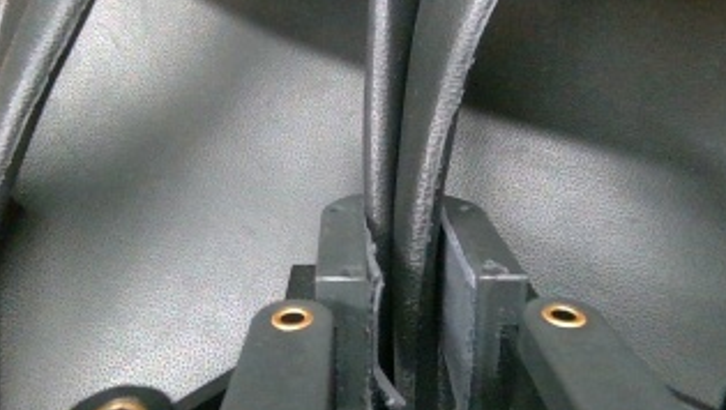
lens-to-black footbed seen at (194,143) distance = 13.7cm
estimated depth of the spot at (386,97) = 9.7cm
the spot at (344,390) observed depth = 8.0cm
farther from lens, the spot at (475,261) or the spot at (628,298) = The spot at (628,298)
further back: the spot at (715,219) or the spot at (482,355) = The spot at (715,219)
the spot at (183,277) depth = 12.9cm
